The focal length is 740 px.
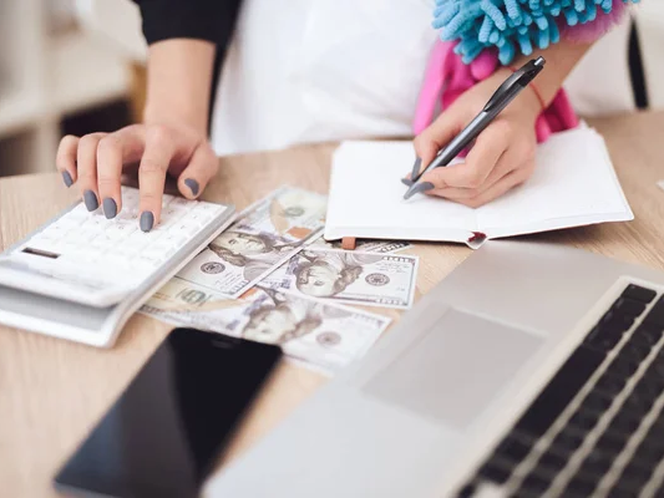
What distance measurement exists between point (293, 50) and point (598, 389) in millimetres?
603

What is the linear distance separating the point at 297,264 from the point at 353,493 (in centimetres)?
27

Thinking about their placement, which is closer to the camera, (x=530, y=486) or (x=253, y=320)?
(x=530, y=486)

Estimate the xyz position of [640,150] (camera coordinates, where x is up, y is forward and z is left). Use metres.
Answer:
(0.12, 0.87, -0.36)

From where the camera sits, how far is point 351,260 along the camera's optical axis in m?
0.65

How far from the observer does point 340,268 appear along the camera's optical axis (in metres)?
0.64

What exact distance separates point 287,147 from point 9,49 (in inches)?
52.5

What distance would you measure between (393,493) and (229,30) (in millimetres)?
730

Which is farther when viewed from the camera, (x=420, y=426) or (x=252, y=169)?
(x=252, y=169)

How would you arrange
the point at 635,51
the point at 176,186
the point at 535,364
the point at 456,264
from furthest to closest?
the point at 635,51 > the point at 176,186 > the point at 456,264 > the point at 535,364

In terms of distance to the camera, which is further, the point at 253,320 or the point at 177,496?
the point at 253,320

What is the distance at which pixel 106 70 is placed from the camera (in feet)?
6.94

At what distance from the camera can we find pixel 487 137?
0.70 m

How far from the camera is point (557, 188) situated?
2.38 ft

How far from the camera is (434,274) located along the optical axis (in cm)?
64

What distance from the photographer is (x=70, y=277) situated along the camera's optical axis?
0.57 m

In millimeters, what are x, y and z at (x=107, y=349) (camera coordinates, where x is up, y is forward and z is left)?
(-73, 542, 164)

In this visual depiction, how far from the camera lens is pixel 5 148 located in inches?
79.0

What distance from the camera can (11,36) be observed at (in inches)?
75.0

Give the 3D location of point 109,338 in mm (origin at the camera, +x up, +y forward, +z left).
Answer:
(-65, 538, 162)

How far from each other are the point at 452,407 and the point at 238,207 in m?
0.36

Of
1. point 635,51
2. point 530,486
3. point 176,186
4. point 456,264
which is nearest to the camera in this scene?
point 530,486

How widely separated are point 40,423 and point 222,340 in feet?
0.44
